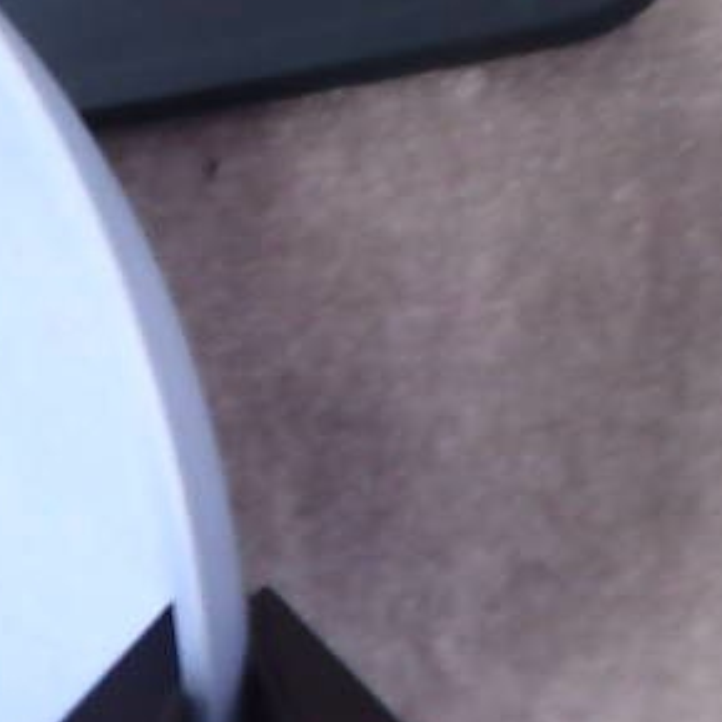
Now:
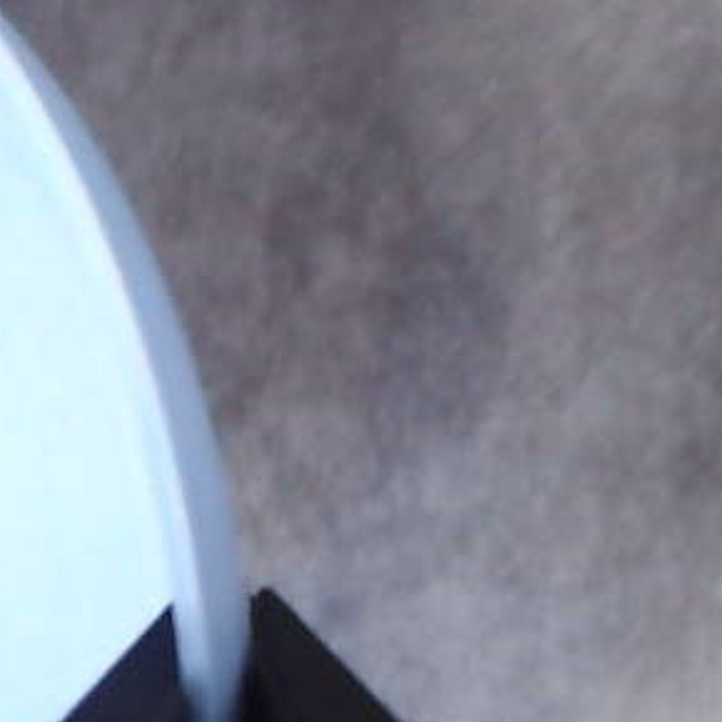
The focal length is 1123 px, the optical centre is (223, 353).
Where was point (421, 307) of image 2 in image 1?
hidden
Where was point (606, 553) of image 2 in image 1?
out of view
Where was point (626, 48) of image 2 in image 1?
[324, 371]
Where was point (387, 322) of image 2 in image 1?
hidden
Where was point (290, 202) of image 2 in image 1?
hidden
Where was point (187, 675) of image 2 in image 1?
on the gripper
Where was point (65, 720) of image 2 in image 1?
on the gripper
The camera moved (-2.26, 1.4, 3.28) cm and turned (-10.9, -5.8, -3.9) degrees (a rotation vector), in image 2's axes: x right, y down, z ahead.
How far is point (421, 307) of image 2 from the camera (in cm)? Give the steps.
Match in image 1: hidden, so can't triangulate
Depth by eye ≈ 20.7 cm
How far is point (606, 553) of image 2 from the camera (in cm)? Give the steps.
Match in image 1: out of view, so can't triangulate
Depth by eye ≈ 18.5 cm
